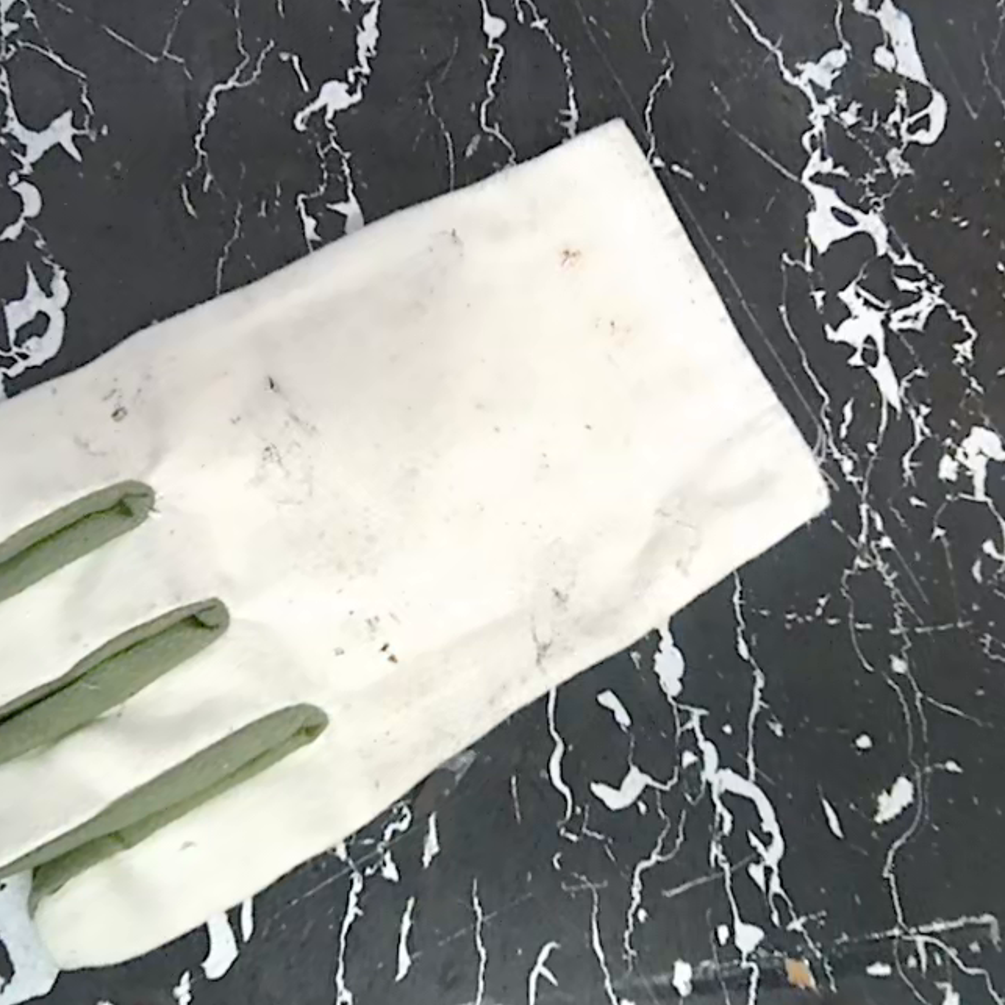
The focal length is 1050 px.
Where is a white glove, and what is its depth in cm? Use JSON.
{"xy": [382, 489], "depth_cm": 28.5}
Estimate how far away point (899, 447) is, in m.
0.33
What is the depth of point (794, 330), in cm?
32.8
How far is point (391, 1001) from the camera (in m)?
0.27
